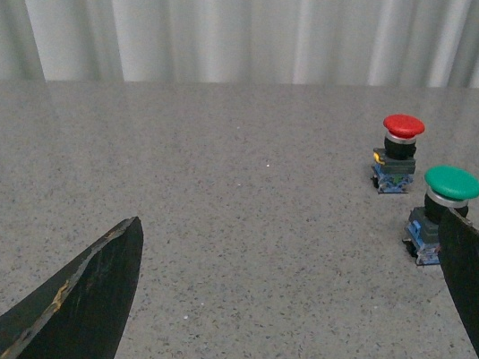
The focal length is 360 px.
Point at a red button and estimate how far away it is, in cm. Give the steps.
Pixel: (404, 126)
Edge pixels: (384, 126), (423, 126)
Span in the image = 423 - 384 = 39 px
Physical span ≈ 3.6 cm
Depth = focal length × physical span / span in the image = 360 × 3.6 / 39 = 33.2 cm
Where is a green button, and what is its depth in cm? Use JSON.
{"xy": [453, 183], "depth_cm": 26.1}
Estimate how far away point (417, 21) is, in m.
0.629
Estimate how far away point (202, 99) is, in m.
0.601
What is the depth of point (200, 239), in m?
0.312
